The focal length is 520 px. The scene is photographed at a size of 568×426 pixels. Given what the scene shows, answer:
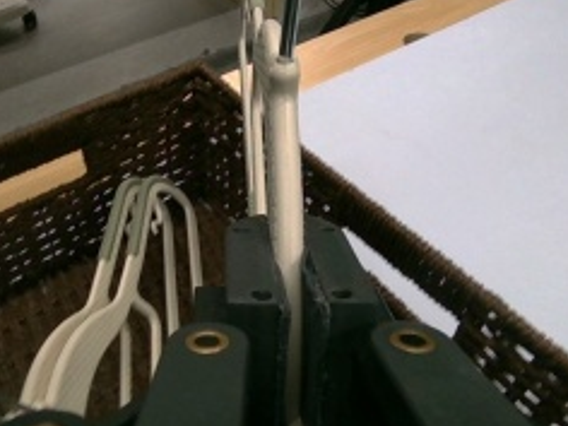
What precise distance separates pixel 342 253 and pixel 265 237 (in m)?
0.017

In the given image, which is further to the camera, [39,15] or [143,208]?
[39,15]

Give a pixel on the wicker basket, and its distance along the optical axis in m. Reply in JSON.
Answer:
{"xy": [78, 181], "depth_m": 0.331}

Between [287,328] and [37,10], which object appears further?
[37,10]

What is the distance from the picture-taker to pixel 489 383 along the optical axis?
6.6 cm

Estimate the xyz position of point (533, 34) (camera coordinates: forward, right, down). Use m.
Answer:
(0.651, 0.289, -0.208)

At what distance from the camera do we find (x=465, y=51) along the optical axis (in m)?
0.615

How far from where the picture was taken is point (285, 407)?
0.086 meters

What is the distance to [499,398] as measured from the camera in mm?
64

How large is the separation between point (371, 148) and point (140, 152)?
0.223 metres

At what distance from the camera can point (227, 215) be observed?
0.397 m

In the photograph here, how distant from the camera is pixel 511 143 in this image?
50.8cm

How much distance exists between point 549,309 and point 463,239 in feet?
0.250

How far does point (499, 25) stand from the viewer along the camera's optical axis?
2.179 ft

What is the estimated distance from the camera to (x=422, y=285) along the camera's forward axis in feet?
0.843

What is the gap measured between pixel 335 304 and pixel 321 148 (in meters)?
0.410

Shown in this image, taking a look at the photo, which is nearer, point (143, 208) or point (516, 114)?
point (143, 208)

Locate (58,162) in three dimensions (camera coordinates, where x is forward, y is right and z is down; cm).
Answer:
(44.9, -20.1, -4.5)
